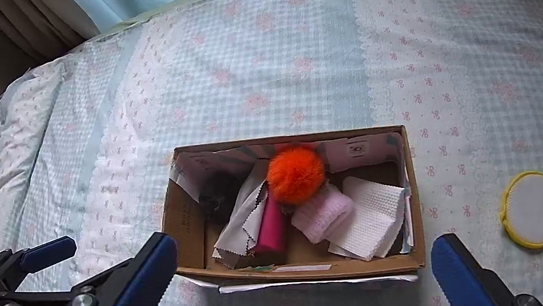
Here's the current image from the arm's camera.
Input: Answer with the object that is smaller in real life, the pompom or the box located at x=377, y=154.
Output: the pompom
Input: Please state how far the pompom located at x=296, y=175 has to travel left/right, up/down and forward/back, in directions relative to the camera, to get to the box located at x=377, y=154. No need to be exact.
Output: 107 mm to the right / 24 mm up / 43 mm forward
